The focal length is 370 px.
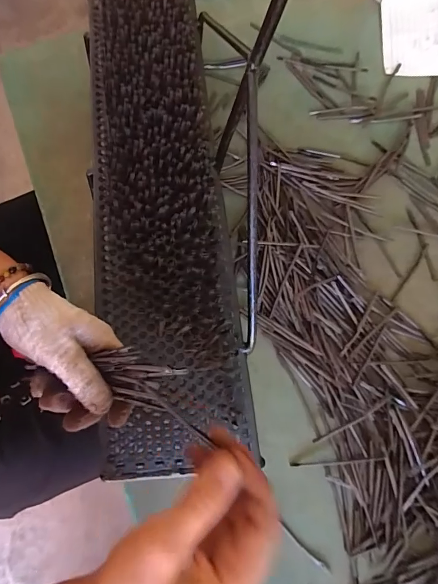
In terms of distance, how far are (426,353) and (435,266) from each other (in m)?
0.114

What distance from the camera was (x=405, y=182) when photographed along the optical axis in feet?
1.739

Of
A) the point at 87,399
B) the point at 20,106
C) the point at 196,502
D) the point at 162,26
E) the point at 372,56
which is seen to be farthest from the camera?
the point at 372,56

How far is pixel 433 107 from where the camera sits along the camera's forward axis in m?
0.561

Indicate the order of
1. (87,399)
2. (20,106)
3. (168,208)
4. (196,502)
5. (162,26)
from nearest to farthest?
(196,502) → (87,399) → (168,208) → (162,26) → (20,106)

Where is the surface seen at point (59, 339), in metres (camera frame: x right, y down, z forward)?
(-0.131, 0.035, 0.284)

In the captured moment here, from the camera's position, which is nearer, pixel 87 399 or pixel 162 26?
pixel 87 399

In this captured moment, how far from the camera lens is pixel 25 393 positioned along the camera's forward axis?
460 mm

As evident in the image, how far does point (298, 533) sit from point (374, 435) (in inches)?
5.09

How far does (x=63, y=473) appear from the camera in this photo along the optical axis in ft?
1.552

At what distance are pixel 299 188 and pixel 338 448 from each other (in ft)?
1.040

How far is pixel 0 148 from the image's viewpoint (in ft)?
3.753

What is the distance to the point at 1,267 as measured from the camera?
291 mm

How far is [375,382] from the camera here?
1.508ft

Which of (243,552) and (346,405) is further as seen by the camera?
(346,405)

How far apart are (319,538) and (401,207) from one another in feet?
1.323

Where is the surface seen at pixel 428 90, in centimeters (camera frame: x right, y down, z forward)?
(30.3, -31.0, 57.2)

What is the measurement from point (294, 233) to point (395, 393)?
0.688 feet

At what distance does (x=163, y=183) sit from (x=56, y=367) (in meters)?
0.201

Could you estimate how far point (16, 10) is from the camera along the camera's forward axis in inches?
45.94

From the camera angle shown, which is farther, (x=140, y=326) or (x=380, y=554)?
(x=380, y=554)

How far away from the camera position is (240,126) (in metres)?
0.515

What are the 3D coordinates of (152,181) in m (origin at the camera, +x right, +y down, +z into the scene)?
(-0.071, -0.117, 0.358)
